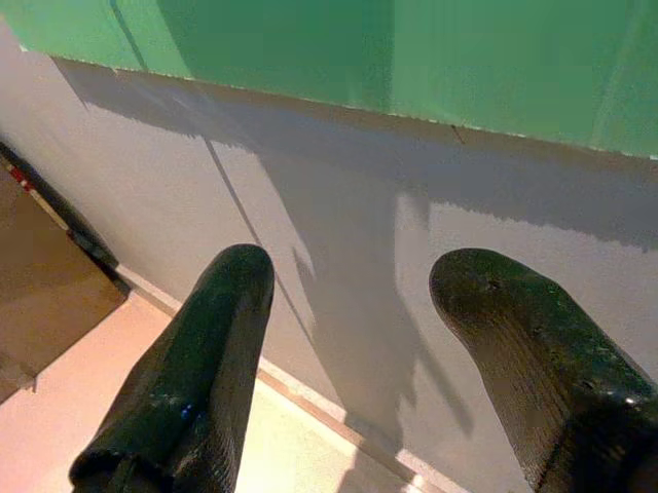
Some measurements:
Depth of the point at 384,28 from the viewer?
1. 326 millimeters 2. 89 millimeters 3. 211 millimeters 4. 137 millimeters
4
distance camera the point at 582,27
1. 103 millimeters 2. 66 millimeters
1
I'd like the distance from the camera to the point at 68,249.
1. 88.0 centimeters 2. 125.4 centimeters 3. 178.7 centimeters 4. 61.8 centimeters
1
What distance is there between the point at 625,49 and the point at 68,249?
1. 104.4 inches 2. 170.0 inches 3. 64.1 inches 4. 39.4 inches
4
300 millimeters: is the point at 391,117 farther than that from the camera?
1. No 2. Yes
1
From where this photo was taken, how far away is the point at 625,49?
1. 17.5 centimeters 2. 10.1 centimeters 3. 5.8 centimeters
2
